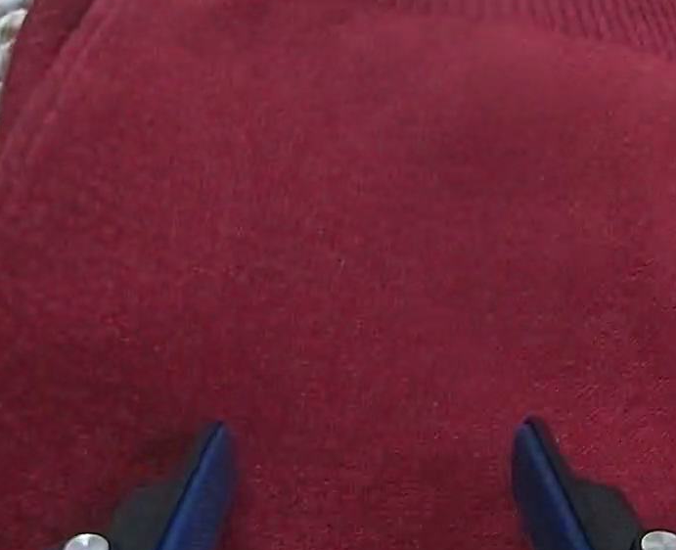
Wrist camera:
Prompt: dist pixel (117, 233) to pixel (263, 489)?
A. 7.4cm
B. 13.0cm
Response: A. 7.4cm

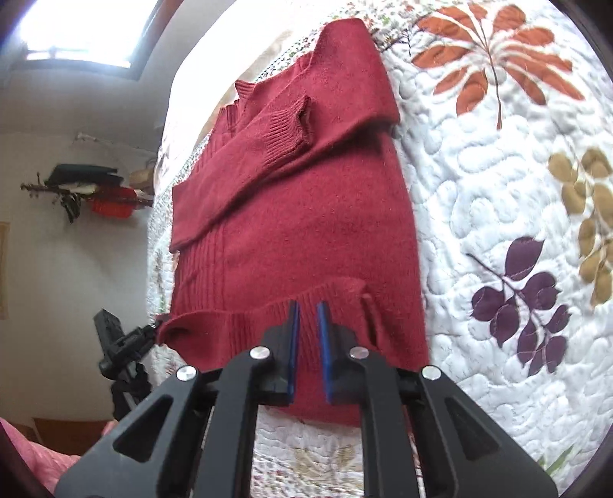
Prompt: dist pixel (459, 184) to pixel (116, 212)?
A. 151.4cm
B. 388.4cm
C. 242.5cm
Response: C. 242.5cm

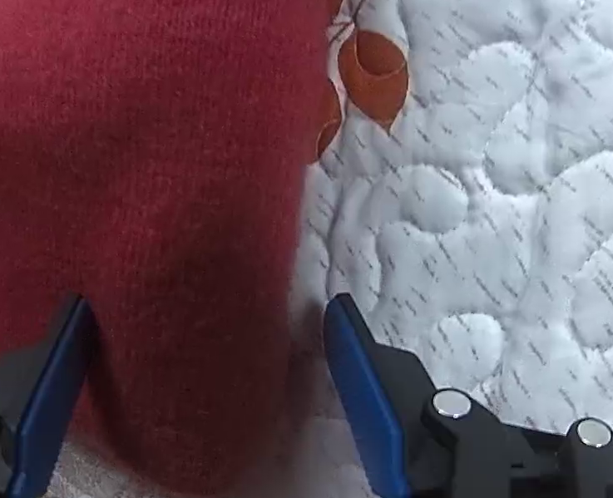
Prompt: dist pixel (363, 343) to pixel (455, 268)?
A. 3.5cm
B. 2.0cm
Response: A. 3.5cm

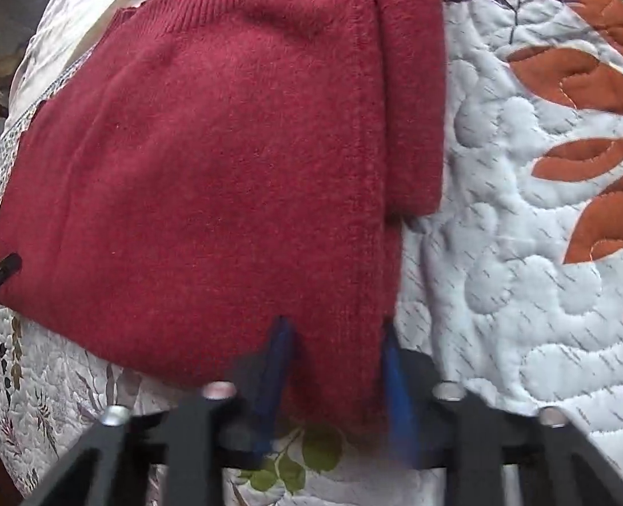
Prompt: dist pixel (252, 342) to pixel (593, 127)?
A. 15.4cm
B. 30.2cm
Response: A. 15.4cm

